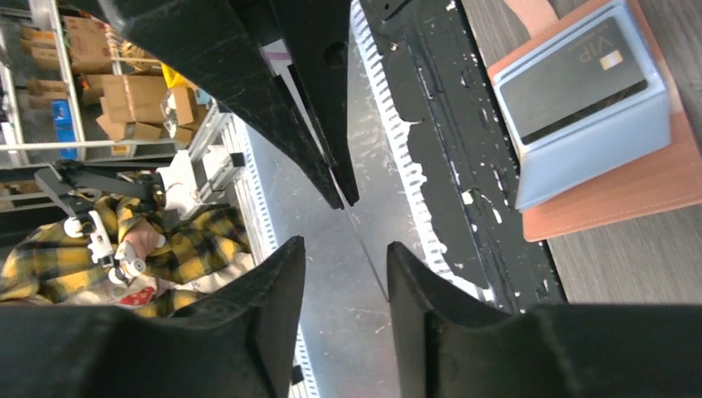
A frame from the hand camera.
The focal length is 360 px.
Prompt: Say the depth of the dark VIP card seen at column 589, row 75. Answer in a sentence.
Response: Measured from the camera, the dark VIP card seen at column 589, row 75 is 24 cm away.

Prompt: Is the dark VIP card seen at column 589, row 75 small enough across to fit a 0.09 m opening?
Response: Yep.

